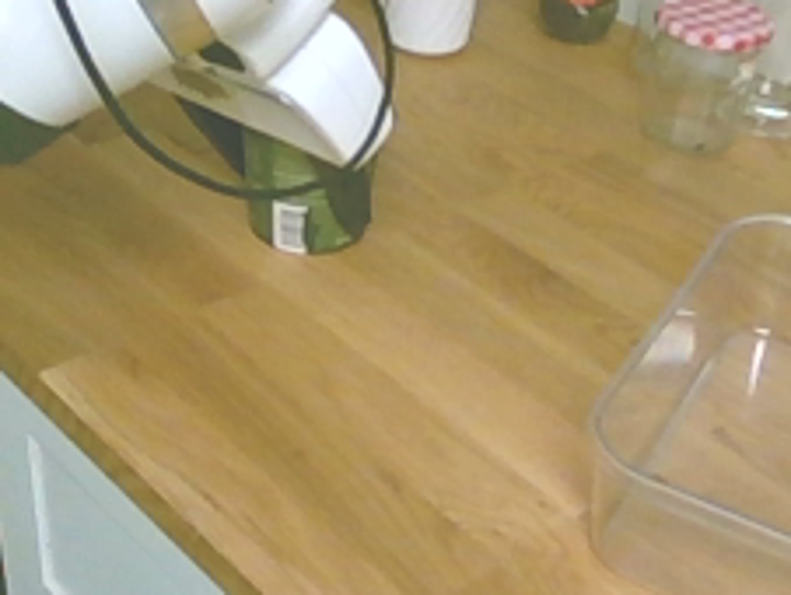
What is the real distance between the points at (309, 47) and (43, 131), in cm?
15.4
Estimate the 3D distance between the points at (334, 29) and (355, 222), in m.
0.16
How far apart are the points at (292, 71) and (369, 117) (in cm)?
5.2
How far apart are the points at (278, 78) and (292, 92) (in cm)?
0.9
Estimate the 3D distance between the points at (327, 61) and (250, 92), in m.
0.06
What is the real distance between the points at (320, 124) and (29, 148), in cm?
15.7
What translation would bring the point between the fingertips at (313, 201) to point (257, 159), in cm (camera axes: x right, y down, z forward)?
-3.5, -2.7, 0.6
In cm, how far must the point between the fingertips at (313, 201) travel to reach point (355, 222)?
5.2
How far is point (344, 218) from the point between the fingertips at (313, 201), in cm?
5.3
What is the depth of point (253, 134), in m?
0.84
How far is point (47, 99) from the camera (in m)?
0.55
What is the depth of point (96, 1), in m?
0.54
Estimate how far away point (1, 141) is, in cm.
55.9
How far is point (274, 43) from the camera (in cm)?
64.8
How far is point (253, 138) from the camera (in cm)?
84.6
